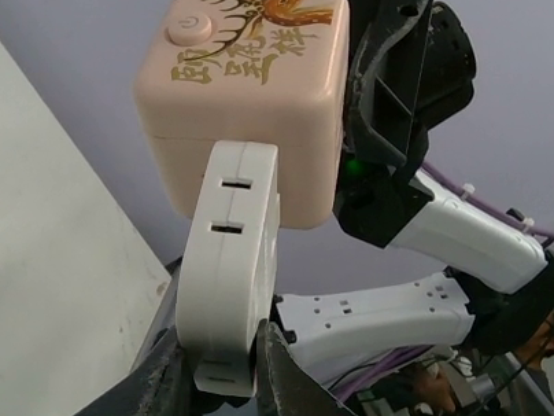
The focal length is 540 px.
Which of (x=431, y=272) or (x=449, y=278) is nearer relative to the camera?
(x=449, y=278)

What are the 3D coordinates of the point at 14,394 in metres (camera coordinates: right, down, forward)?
(-0.188, 0.133, 0.365)

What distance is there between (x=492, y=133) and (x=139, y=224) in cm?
51.6

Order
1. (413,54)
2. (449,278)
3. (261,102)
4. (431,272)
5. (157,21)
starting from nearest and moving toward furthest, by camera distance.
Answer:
(261,102)
(413,54)
(449,278)
(157,21)
(431,272)

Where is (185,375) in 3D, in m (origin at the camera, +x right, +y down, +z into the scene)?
(-0.022, 0.040, 0.126)

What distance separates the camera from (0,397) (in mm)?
352

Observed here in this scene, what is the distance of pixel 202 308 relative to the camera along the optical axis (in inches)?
4.65

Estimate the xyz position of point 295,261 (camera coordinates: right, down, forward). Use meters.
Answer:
(0.027, 0.082, 0.810)

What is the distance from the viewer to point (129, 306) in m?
0.589

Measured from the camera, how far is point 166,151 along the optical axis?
15.0 cm

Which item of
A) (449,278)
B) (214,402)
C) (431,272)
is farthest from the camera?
(431,272)

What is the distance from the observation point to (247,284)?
118 mm

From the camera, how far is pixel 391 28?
0.709 ft

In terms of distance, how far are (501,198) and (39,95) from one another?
0.664 m

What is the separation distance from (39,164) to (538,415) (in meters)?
0.818

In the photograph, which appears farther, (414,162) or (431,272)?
(431,272)

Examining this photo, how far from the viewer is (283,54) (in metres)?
0.145

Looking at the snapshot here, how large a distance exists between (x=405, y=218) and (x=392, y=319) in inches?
5.62

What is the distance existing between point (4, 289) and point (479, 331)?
1.429 ft

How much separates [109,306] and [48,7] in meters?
0.420

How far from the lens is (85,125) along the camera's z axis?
2.457 ft

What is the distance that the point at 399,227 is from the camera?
40.4cm

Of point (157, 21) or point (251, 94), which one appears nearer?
point (251, 94)
